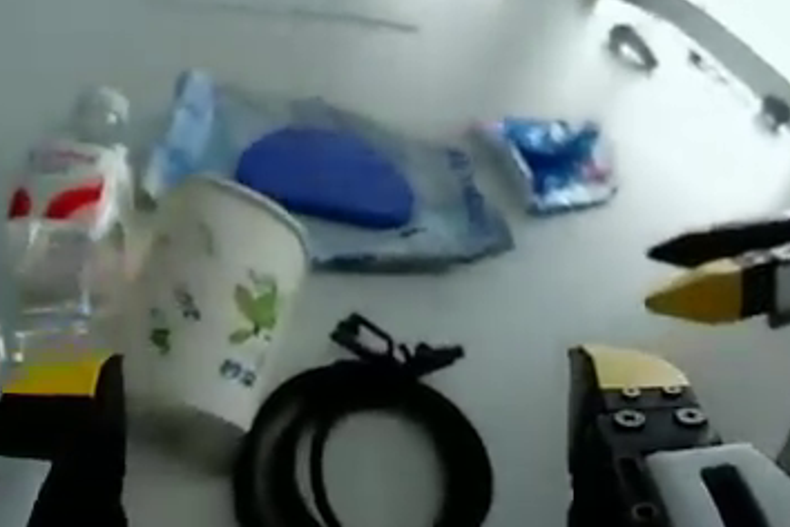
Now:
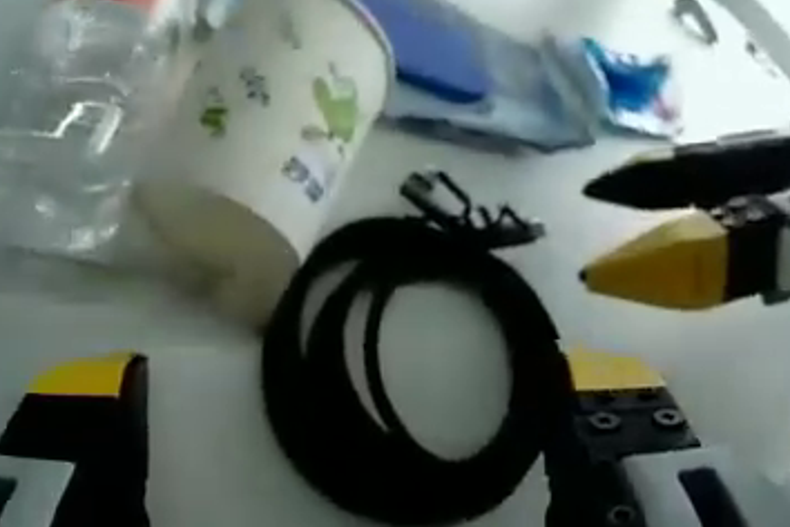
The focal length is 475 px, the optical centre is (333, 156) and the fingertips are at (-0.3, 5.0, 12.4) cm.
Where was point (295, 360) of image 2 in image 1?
[254, 490]
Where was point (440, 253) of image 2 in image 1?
[372, 384]
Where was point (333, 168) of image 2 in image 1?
[262, 354]
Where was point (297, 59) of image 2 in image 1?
[220, 270]
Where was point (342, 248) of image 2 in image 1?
[284, 399]
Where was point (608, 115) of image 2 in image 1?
[534, 201]
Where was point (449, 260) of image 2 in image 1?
[381, 388]
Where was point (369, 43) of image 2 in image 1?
[283, 233]
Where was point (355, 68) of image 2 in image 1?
[273, 261]
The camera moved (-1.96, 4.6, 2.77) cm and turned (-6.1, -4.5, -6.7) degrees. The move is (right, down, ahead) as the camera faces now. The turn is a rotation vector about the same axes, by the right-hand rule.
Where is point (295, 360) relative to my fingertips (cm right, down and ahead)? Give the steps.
Match in image 1: (254, 490)
Lens distortion: too large to triangulate
Depth ≈ 13.0 cm
Right of the camera ≈ -1.1 cm
Down from the camera ≈ 6.0 cm
From the fingertips = (right, down, depth) - fingertips = (-1.1, 6.0, 13.0) - (-0.3, 5.0, 12.4) = (-0.8, 1.0, 0.6) cm
If I closed now, would that point be between the fingertips? maybe
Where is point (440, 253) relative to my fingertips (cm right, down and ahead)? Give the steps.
Match in image 1: (372, 384)
Lens distortion: too large to triangulate
Depth ≈ 17.0 cm
Right of the camera ≈ 4.0 cm
Down from the camera ≈ 3.6 cm
From the fingertips = (right, down, depth) - fingertips = (4.0, 3.6, 17.0) - (-0.3, 5.0, 12.4) = (4.3, -1.4, 4.6) cm
If I closed now, would that point be between the fingertips? no
